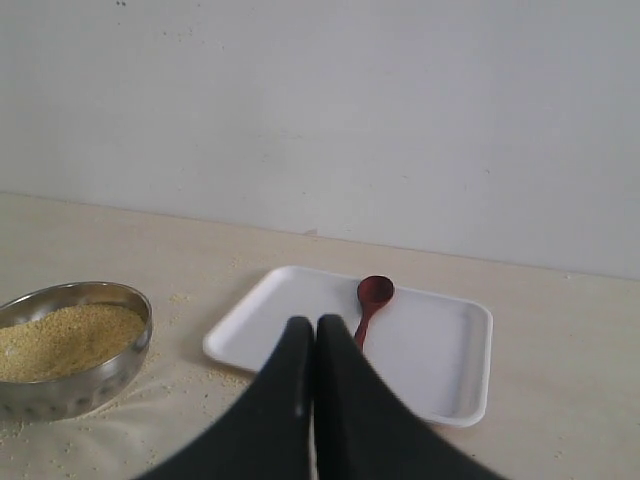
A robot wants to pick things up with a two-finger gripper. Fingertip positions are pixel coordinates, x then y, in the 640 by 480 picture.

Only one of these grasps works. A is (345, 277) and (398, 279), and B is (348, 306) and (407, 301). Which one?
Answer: B

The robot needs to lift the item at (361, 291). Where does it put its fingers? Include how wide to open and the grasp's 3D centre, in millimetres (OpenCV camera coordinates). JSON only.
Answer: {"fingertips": [[349, 307], [403, 308]], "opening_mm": 61, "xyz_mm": [66, 100, 557]}

